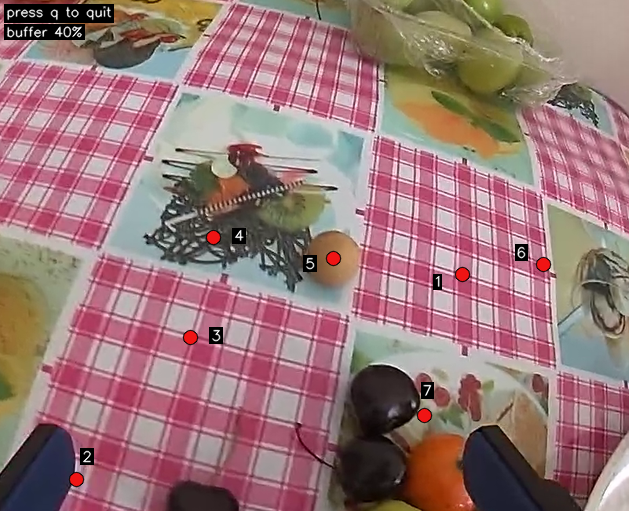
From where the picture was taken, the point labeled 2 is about 16.1 centimetres away.
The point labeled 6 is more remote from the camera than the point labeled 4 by 4.3 centimetres.
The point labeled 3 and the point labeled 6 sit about 21.3 centimetres from each other.
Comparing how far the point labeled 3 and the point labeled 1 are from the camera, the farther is the point labeled 1.
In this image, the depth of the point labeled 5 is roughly 22.2 centimetres.
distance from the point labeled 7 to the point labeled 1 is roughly 8.5 centimetres
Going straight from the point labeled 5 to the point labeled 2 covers 14.9 centimetres.
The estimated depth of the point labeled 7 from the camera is 21.2 centimetres.
